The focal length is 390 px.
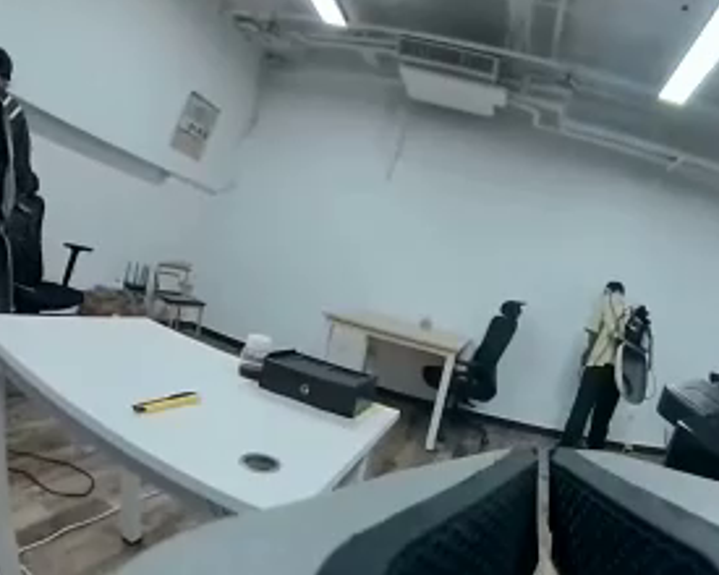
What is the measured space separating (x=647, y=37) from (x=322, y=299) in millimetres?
3797

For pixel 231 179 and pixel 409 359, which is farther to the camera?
pixel 231 179

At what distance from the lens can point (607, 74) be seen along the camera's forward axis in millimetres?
2218

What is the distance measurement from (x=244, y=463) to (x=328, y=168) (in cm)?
376.4

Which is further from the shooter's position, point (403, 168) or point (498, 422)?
point (403, 168)

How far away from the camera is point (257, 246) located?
4.304 metres

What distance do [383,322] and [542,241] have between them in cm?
160.1

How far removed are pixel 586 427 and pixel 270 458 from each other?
9.241 feet

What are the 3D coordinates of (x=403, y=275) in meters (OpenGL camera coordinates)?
(0.401, 0.108, -3.748)

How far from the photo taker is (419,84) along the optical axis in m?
3.317

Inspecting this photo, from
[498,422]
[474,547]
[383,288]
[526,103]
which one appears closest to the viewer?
[474,547]

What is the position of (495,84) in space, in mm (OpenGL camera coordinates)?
(1004, 1690, -2897)

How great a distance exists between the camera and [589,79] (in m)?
2.754

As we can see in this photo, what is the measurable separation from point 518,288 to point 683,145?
2190 millimetres

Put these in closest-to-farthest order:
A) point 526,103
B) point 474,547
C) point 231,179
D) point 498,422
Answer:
point 474,547 → point 526,103 → point 498,422 → point 231,179

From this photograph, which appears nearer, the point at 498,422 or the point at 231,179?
the point at 498,422

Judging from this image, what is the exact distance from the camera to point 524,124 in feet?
11.204

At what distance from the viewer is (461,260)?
356.0 cm

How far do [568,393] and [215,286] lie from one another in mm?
3684

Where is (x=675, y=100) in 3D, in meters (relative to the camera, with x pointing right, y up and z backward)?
(2.013, 1.310, -1.880)

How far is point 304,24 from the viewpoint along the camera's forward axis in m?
3.600

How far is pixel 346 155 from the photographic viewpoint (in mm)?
4048

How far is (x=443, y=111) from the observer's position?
146.55 inches
